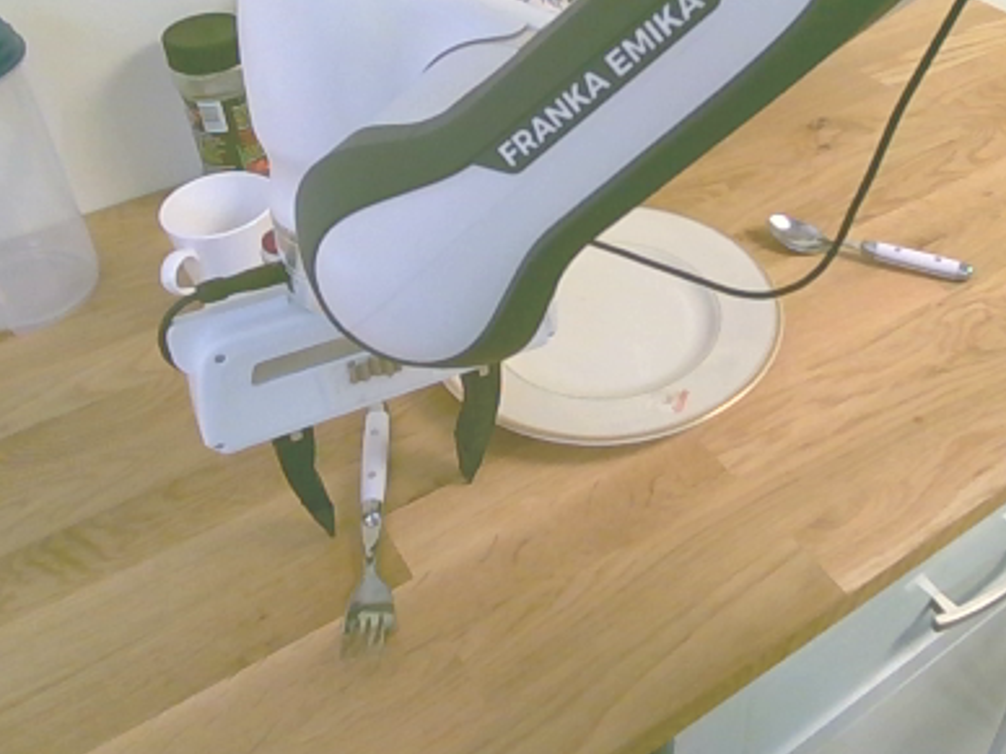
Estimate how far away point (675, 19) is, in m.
0.293
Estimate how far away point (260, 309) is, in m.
0.500
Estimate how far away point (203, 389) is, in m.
0.494
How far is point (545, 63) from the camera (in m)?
0.309
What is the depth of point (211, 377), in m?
0.492
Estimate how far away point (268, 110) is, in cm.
43.6
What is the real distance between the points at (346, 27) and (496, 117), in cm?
12.6
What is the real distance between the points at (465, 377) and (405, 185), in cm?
26.9
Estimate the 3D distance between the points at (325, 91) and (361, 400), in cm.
19.3
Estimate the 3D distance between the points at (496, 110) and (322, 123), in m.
0.142
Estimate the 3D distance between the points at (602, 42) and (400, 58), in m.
0.154
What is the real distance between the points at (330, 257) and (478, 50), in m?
0.112
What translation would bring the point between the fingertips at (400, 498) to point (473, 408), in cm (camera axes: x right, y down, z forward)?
4.8, -6.0, -2.5
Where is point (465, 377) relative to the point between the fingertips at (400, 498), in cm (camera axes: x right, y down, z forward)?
4.6, -8.0, -4.1
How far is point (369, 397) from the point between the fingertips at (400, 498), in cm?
10.7
